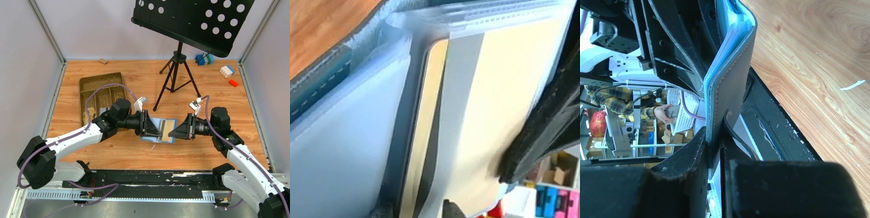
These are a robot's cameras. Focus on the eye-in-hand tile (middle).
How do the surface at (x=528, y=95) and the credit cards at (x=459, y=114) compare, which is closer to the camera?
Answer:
The credit cards at (x=459, y=114)
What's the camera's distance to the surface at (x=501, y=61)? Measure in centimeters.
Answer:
13.0 centimeters
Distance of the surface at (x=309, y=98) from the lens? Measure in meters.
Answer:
0.096 meters
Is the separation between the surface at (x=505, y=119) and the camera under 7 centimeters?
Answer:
No
